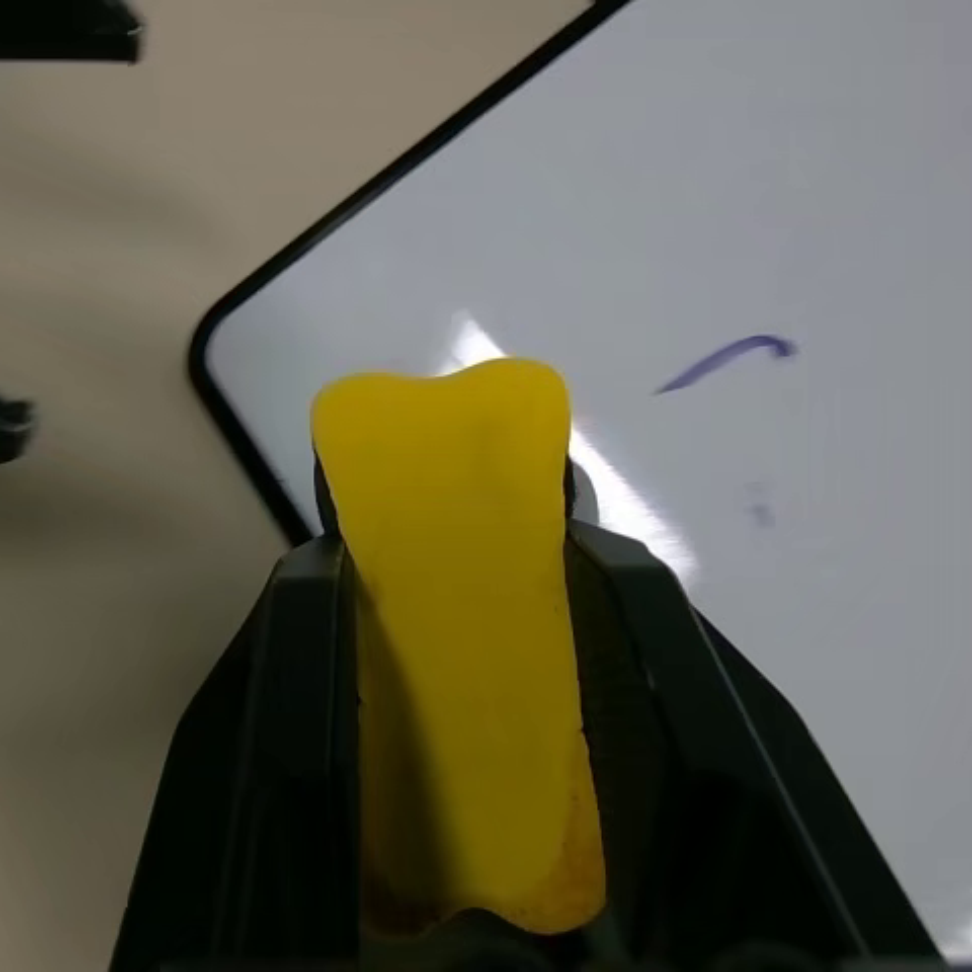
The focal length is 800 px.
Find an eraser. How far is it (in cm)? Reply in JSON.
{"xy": [456, 610], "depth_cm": 9.1}
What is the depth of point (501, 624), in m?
0.09
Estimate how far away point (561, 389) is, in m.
0.11
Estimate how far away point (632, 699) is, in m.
0.07
